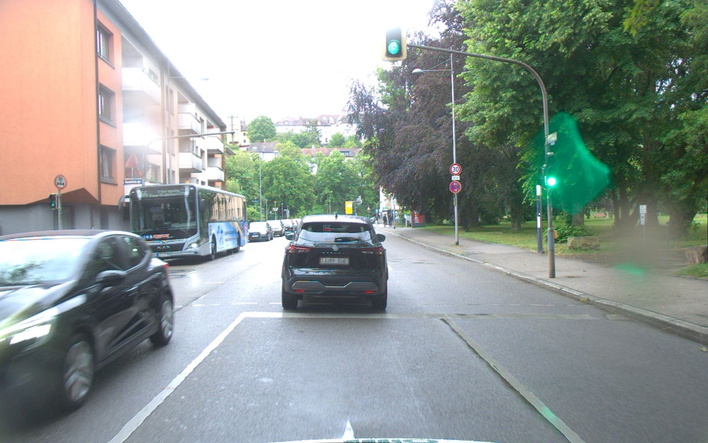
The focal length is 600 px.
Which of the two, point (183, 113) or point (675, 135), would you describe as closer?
point (675, 135)

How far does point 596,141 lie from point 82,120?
71.5 ft

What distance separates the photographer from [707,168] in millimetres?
24358

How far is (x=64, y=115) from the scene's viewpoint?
82.9 ft

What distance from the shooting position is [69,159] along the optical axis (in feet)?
82.3

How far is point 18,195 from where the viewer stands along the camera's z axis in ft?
82.4

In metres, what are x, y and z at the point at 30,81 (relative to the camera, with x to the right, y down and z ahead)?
(-13.88, -5.49, 25.13)

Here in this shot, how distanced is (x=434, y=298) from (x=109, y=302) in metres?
7.49

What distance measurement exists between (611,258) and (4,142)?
2429 centimetres

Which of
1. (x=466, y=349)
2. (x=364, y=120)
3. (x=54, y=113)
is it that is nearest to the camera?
(x=466, y=349)

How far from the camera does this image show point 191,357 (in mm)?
6665

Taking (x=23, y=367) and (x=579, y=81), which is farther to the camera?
(x=579, y=81)

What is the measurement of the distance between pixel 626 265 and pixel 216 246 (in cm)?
1574

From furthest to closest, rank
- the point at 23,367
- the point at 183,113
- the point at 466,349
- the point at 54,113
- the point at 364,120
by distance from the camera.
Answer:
1. the point at 364,120
2. the point at 183,113
3. the point at 54,113
4. the point at 466,349
5. the point at 23,367

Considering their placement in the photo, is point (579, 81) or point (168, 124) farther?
point (168, 124)

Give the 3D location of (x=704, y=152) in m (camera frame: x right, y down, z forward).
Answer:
(13.49, -2.43, 23.32)

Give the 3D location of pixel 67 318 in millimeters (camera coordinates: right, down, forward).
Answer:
(-2472, 806, 5038)

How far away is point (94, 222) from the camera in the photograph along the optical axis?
27.3 m

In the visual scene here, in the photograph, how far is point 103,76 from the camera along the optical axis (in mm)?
28027

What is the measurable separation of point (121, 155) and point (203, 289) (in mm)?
19133

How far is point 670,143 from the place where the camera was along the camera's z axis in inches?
928

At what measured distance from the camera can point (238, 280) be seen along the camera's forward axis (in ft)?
49.7

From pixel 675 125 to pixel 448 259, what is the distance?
1048 centimetres
